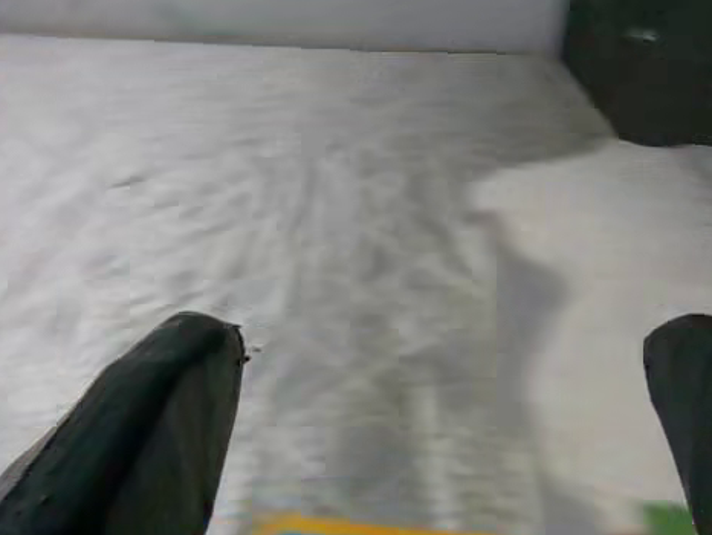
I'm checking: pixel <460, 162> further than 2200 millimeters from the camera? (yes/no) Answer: no
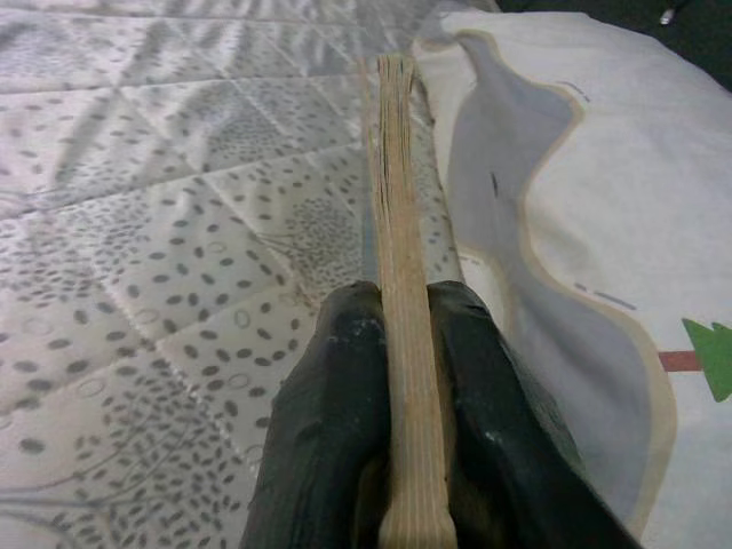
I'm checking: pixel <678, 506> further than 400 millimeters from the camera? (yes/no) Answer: no
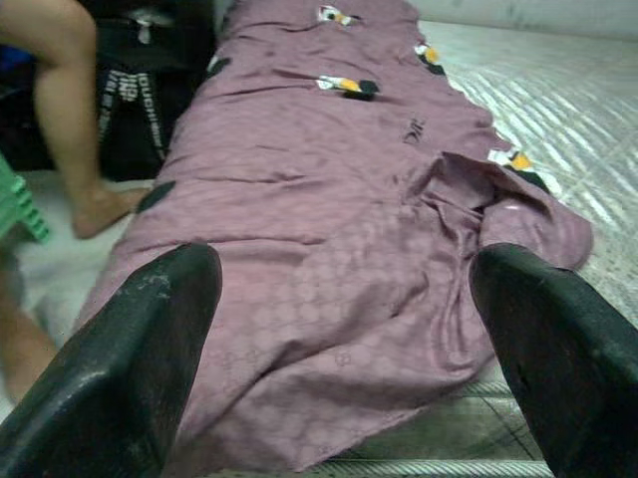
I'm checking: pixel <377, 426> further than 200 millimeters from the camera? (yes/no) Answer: yes
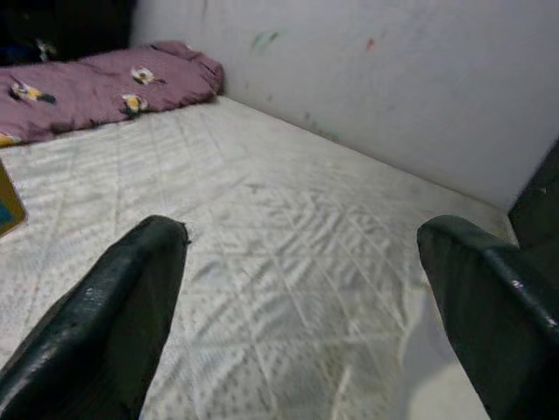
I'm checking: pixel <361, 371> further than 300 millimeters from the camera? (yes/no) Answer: yes
